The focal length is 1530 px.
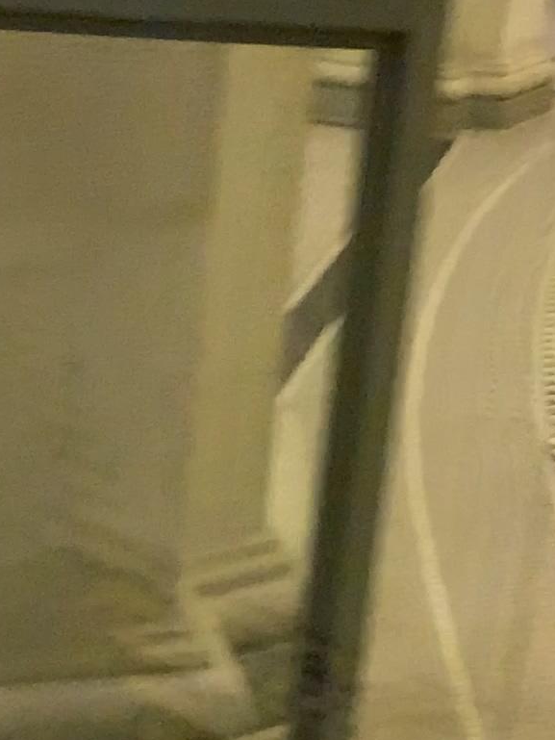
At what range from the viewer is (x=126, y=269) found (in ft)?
6.11

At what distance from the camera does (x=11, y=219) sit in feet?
5.89

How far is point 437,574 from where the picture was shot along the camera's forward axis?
2.78m

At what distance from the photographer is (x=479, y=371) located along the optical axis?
3.69 meters

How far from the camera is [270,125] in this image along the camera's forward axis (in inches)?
80.8

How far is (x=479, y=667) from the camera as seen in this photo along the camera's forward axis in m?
2.49

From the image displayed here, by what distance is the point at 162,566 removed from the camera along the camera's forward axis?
2.02 metres
